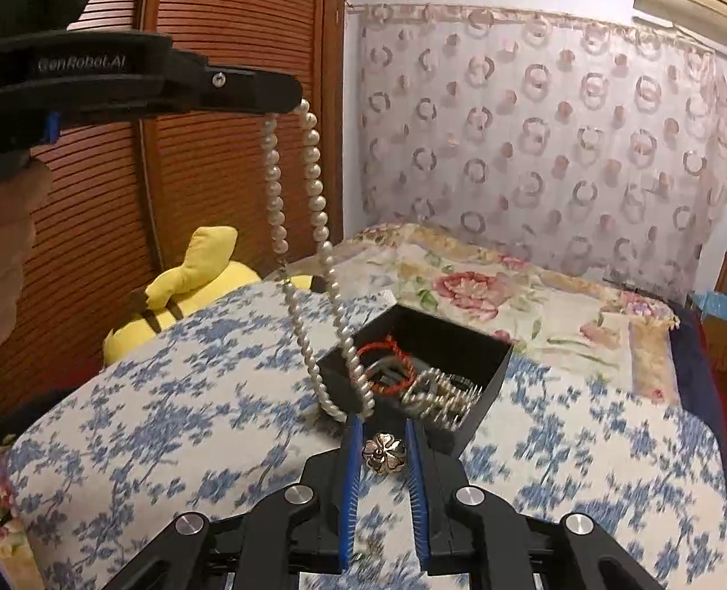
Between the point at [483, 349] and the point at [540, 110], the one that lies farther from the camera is the point at [540, 110].
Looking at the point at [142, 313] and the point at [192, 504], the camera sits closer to the point at [192, 504].
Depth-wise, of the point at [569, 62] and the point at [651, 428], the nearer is the point at [651, 428].
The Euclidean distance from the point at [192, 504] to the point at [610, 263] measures 86.2 inches.
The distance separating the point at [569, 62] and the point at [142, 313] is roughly 85.4 inches.
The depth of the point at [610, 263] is 67.2 inches.
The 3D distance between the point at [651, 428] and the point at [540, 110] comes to 75.2 inches.
